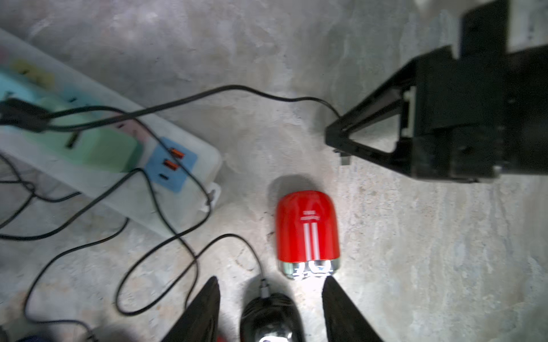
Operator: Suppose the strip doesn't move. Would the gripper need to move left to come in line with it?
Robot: Yes
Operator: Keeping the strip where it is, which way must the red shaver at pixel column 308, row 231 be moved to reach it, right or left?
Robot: Left
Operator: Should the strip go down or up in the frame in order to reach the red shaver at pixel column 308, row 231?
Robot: Down
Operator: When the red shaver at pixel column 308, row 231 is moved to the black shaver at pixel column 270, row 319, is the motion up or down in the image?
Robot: Down
